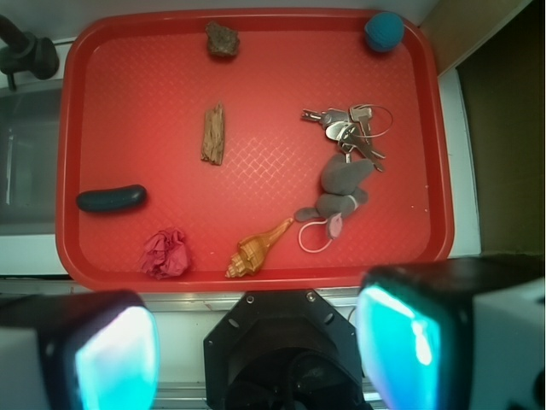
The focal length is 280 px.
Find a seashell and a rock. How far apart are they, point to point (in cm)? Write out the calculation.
Seashell: at (255, 249), depth ~ 27.2 cm
Rock: at (223, 38), depth ~ 29.6 cm
Difference in the image plane ~ 22.5 cm
Depth difference = 29.6 - 27.2 = 2.4 cm
Straight-line distance = sqrt(difference in the image plane**2 + depth difference**2) = sqrt(22.5**2 + 2.4**2) = 22.6 cm
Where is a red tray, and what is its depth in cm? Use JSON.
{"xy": [77, 129], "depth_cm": 29.6}
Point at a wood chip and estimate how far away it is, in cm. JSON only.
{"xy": [214, 134], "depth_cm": 28.9}
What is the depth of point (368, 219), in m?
0.299
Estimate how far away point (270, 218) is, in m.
0.298
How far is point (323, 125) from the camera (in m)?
0.303
